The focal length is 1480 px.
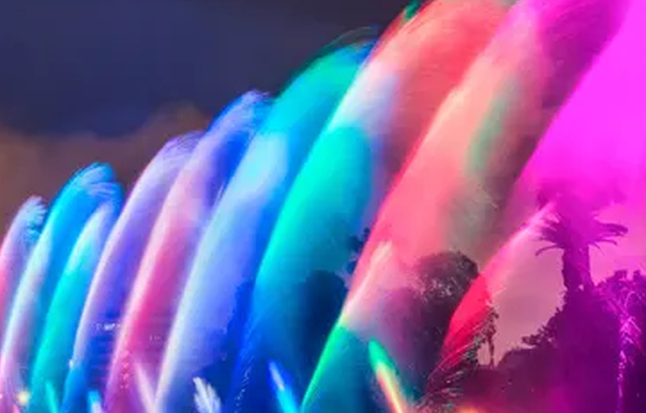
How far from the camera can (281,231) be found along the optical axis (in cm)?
5292

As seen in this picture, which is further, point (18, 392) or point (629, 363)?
point (18, 392)

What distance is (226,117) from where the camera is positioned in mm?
46211

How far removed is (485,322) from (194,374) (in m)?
15.1

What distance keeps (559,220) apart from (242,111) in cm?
2199

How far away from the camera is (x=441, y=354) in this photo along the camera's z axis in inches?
2725

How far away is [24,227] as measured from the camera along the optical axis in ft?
189

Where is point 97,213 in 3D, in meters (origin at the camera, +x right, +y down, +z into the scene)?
(-8.10, 0.25, 52.91)

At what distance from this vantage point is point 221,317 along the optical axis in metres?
69.7

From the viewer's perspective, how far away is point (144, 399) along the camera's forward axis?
248 feet

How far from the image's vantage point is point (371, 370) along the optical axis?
6511cm

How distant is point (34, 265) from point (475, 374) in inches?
1138

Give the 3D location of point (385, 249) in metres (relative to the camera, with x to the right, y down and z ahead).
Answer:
(2.38, 1.65, 57.08)

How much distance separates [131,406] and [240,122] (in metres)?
32.9

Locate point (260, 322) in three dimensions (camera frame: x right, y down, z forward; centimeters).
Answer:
(-286, 531, 6751)

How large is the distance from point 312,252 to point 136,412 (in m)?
13.3

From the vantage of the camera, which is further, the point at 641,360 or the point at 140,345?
the point at 140,345

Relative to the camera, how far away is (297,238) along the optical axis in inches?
2612

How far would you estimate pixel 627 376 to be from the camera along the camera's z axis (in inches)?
2346

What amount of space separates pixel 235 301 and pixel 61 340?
8956mm
